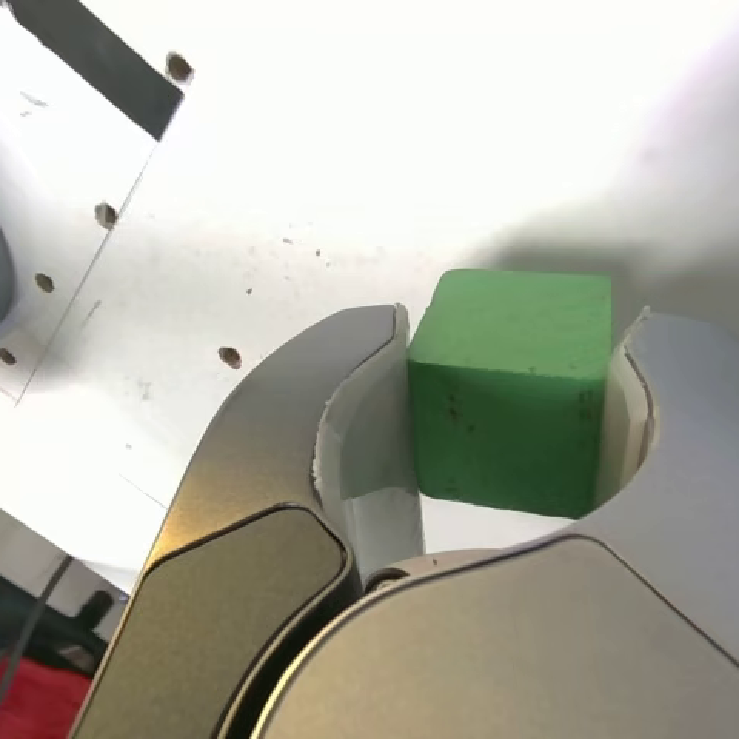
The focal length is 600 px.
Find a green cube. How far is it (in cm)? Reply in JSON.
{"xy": [514, 387], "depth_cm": 10.9}
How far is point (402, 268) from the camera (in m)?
0.196
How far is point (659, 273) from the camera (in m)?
0.175
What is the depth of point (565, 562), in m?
0.061
